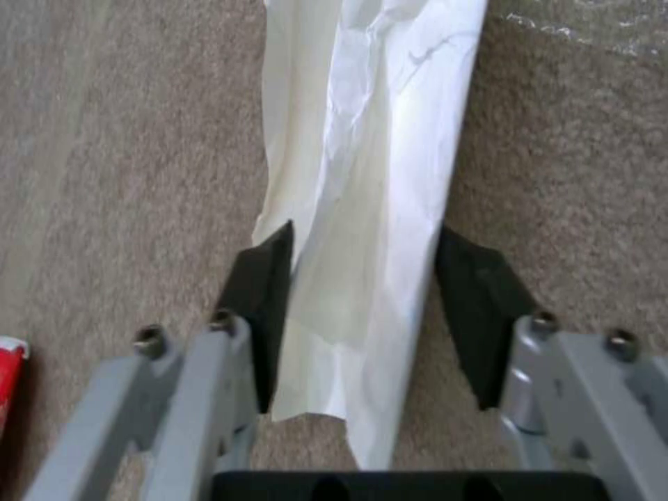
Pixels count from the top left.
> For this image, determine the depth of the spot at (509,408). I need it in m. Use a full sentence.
The distance from the camera to the spot at (509,408) is 0.085 metres.
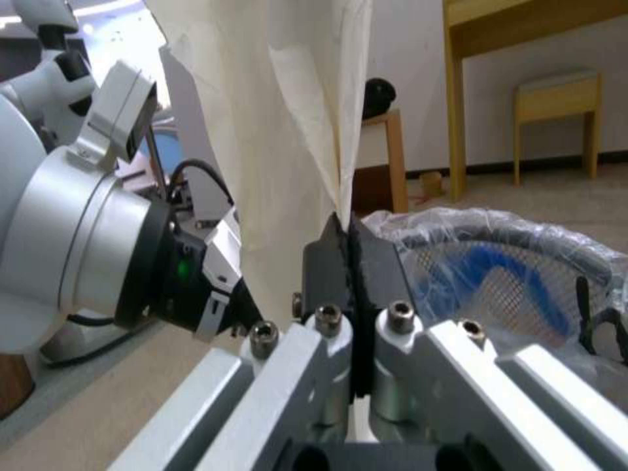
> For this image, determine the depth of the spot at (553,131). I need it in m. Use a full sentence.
The distance from the camera to the spot at (553,131) is 1.840 metres.
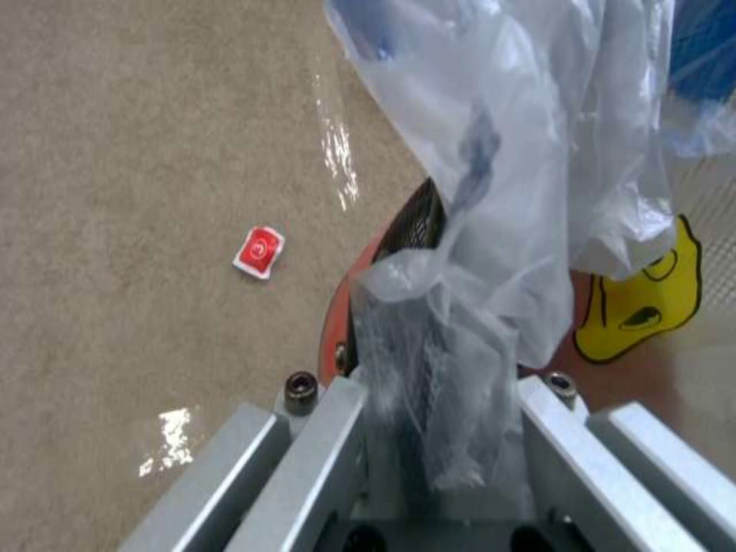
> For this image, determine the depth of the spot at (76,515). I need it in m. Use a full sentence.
The distance from the camera to the spot at (76,515) is 0.351 metres.
